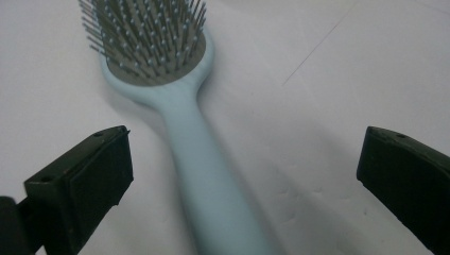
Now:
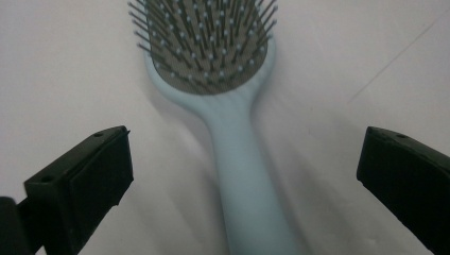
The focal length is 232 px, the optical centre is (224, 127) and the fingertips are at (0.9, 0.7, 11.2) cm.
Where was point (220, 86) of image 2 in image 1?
[167, 77]
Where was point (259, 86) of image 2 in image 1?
[202, 74]
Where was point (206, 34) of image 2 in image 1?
[148, 31]
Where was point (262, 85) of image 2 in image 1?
[205, 75]
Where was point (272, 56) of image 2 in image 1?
[210, 50]
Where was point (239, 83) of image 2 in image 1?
[183, 73]
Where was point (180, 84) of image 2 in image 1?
[132, 79]
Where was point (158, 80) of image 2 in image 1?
[113, 79]
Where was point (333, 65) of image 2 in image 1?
[265, 57]
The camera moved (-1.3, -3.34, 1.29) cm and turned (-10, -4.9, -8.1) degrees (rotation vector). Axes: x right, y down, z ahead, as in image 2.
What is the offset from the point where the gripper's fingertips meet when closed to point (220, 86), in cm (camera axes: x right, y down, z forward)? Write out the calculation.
In image 1: (167, 77)
Lens distortion: small
Without the rotation = (167, 77) rotated by (10, 4.9, 8.1) degrees = (196, 27)
Disparity in y = 27 − 86 = -59 px
Pixels from centre = 27 − 127 = -100 px
Depth = (focal length × move down − pixels from centre × move ahead) ÷ disparity = (232 × (-3.34) − (-100) × 1.29) ÷ (-59) = (-774.88 − (-129)) ÷ (-59) = -645.88 ÷ (-59) = 10.9 cm
Right of the camera = (x − centre x) × depth ÷ focal length = (220 − 224) × 10.9 ÷ 232 = -0.2 cm
Down from the camera = (y − centre y) × depth ÷ focal length = (86 − 127) × 10.9 ÷ 232 = -1.9 cm
From the fingertips = (right, down, depth) − fingertips = (-0.2, -1.9, 10.9) − (0.9, 0.7, 11.2) = (-1.1, -2.6, -0.3) cm
Between the fingers? no
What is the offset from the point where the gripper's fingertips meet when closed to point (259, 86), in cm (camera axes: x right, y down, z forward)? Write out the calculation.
In image 1: (202, 74)
Lens distortion: small
Without the rotation = (202, 74) rotated by (10, 4.9, 8.1) degrees = (232, 28)
Disparity in y = 28 − 86 = -58 px
Pixels from centre = 28 − 127 = -99 px
Depth = (focal length × move down − pixels from centre × move ahead) ÷ disparity = (232 × (-3.34) − (-99) × 1.29) ÷ (-58) = (-774.88 − (-127.71)) ÷ (-58) = -647.17 ÷ (-58) = 11.2 cm
Right of the camera = (x − centre x) × depth ÷ focal length = (259 − 224) × 11.2 ÷ 232 = 1.7 cm
Down from the camera = (y − centre y) × depth ÷ focal length = (86 − 127) × 11.2 ÷ 232 = -2.0 cm
From the fingertips = (right, down, depth) − fingertips = (1.7, -2.0, 11.2) − (0.9, 0.7, 11.2) = (0.8, -2.7, 0.0) cm
Between the fingers? no
